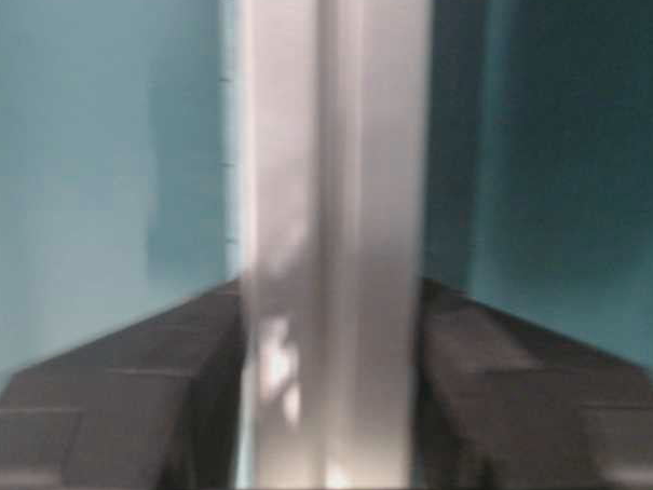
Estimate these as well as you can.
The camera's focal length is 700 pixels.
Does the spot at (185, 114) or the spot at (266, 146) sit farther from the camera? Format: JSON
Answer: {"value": "spot at (185, 114)"}
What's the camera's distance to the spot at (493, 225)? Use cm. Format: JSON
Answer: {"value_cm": 16.9}
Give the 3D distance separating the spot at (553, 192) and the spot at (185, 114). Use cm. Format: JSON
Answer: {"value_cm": 8.8}
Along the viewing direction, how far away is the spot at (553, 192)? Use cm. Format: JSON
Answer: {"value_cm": 16.7}
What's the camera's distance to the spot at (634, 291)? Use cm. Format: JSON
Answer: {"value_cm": 17.3}
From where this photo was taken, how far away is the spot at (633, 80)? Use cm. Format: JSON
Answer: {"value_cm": 16.0}
